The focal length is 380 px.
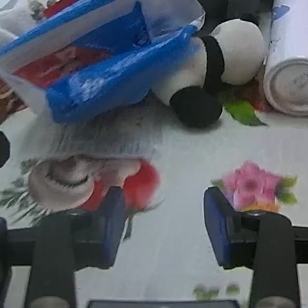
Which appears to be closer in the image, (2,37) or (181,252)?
(181,252)

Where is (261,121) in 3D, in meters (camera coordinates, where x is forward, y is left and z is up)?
(0.309, -0.088, 0.026)

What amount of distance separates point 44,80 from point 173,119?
4.38 inches

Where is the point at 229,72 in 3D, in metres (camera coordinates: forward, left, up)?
(0.309, -0.062, 0.067)

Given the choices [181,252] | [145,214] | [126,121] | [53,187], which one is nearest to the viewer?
[181,252]

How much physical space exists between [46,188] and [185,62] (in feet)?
0.477

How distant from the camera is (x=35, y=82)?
0.274 meters

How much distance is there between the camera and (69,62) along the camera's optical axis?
0.283m

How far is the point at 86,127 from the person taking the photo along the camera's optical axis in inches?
12.91

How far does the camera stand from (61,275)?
2.75 inches

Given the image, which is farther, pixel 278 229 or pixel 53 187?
pixel 53 187

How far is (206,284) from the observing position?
21.7 cm

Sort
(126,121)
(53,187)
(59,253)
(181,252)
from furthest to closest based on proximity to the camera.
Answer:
(126,121) → (53,187) → (181,252) → (59,253)

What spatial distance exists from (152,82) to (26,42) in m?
0.101

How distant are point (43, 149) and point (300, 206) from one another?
207 mm

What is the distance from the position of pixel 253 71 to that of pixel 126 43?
4.28 inches

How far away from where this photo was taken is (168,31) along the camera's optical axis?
29.7 cm

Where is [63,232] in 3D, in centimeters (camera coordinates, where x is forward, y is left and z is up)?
(8.8, 2.1, -1.9)

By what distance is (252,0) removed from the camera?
1.226ft

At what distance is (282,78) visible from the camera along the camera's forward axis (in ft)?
0.942

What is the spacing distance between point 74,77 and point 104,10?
0.055 metres

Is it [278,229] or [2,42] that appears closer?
[278,229]

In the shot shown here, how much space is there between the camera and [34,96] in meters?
0.277
